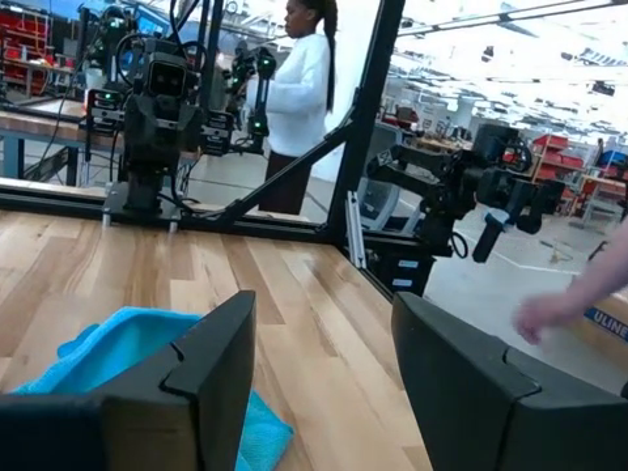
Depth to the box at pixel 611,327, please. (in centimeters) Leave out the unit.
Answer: 271.3
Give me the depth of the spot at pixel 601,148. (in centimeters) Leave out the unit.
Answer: 466.3
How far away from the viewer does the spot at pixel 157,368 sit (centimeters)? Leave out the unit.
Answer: 6.5
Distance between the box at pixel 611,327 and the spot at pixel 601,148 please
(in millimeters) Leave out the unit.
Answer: 2749
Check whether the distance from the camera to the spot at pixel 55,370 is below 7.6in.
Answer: Nope
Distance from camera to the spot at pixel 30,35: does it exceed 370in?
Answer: Nope
